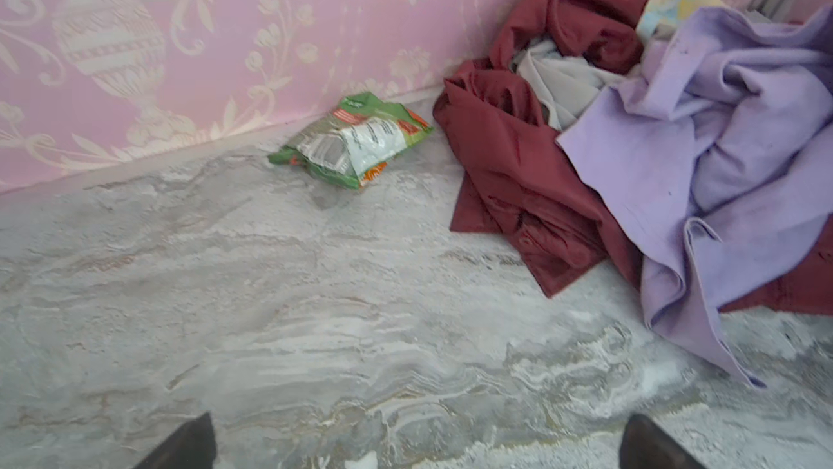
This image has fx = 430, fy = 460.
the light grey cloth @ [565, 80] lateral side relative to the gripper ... Right.
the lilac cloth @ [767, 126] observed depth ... 31.9 cm.
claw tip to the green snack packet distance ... 33.6 cm.
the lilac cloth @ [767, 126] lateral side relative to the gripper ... Right.
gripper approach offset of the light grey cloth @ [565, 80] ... 31.9 cm.
